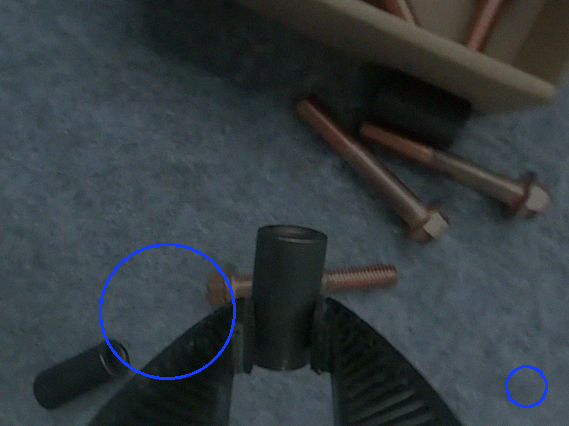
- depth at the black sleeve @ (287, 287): 5 inches
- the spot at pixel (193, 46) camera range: 7 inches
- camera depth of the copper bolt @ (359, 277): 7 inches
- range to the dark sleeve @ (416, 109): 7 inches
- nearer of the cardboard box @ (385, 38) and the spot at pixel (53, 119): the cardboard box @ (385, 38)
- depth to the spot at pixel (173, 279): 8 inches
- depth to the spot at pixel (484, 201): 7 inches
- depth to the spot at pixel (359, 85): 7 inches
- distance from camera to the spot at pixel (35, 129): 8 inches
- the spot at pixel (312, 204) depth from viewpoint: 7 inches
